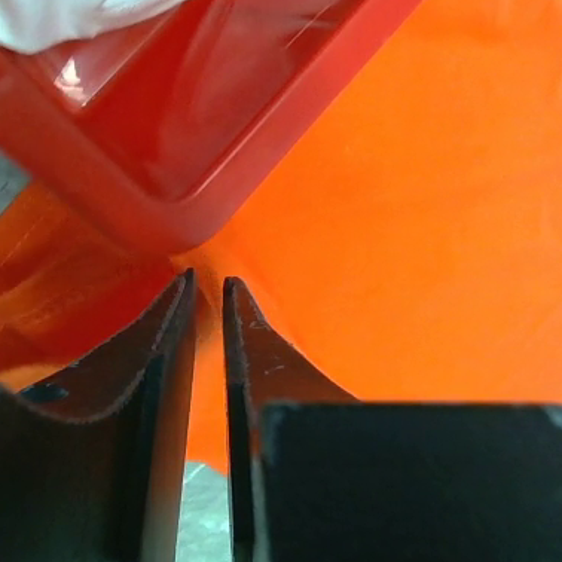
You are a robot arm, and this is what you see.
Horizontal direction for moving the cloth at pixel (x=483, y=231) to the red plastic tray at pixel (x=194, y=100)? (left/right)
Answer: left
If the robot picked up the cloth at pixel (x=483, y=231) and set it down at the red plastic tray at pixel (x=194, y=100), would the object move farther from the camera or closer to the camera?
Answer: closer
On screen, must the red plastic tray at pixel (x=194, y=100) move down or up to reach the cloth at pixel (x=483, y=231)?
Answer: down
